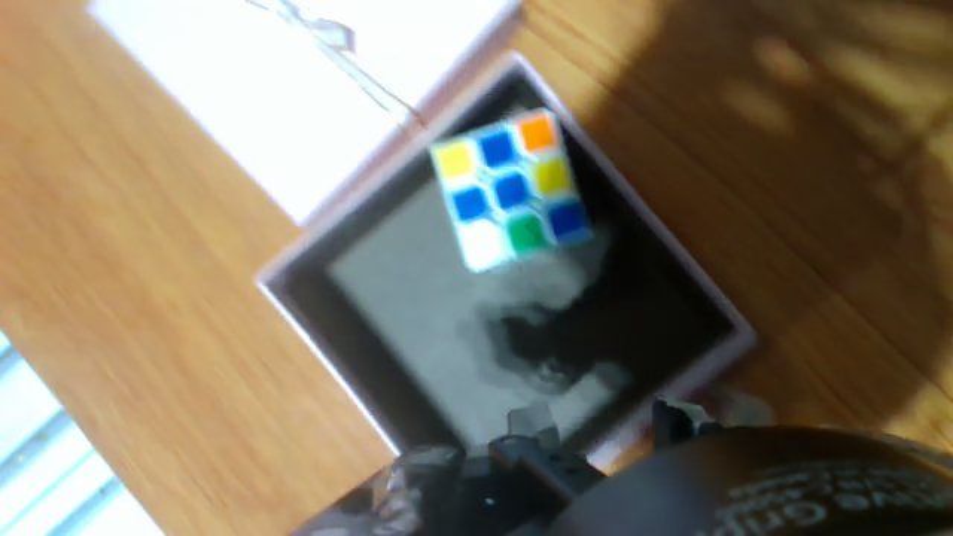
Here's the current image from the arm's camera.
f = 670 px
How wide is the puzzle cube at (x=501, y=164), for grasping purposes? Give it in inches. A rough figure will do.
That'd be about 2 inches.
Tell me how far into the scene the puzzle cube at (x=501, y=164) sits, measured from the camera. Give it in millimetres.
Close to 288 millimetres.
